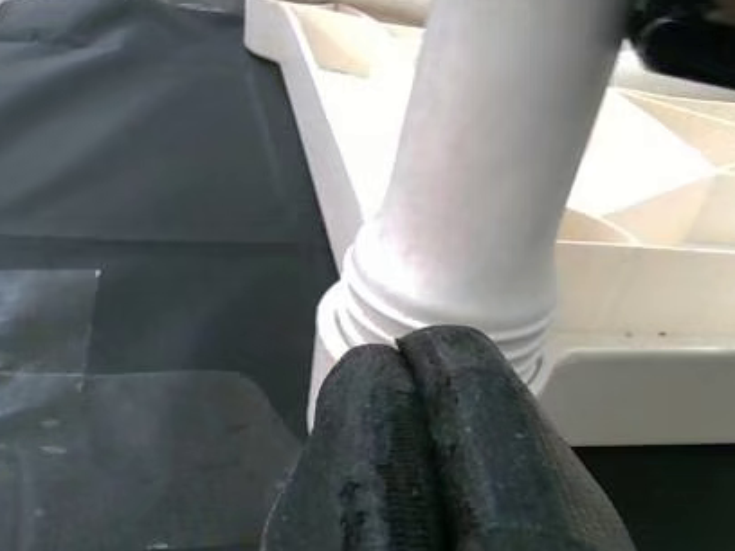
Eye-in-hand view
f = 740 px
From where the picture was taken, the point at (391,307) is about 16cm away.
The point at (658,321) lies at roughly 20cm from the camera.
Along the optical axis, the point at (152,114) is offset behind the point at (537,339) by 19cm.
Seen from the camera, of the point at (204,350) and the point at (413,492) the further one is the point at (204,350).
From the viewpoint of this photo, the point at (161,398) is 19cm away.
